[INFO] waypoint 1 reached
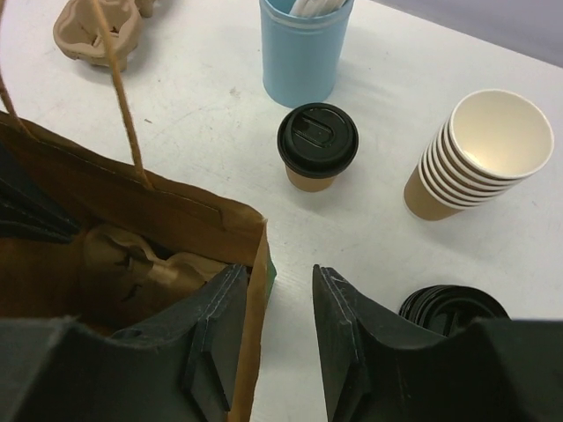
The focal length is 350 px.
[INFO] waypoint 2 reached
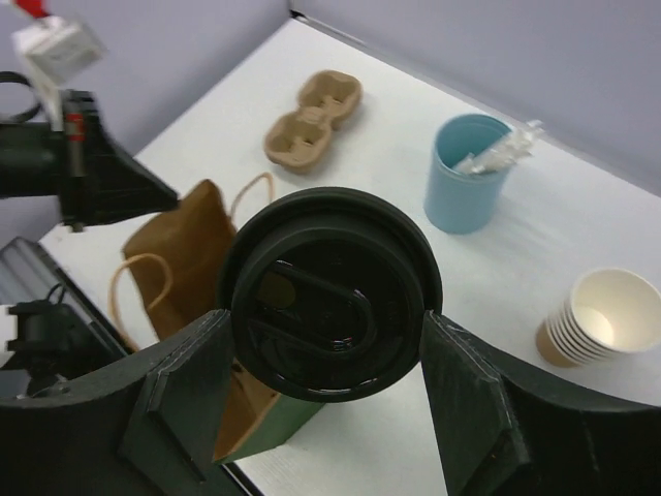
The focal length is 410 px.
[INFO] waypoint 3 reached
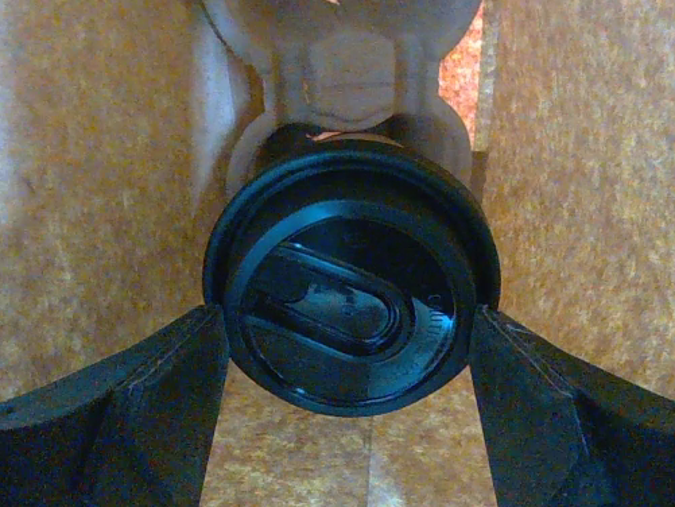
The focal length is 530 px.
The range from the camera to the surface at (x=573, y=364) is 4 inches.
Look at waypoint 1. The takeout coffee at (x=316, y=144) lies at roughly 14 inches from the camera.
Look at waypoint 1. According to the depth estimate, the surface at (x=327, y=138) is 14 inches from the camera.
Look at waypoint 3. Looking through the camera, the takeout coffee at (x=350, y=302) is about 6 inches away.
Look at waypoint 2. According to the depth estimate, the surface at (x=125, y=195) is 14 inches from the camera.
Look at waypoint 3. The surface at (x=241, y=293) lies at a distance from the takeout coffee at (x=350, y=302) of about 1 inch.
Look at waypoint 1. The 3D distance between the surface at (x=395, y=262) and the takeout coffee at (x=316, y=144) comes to 7 inches.
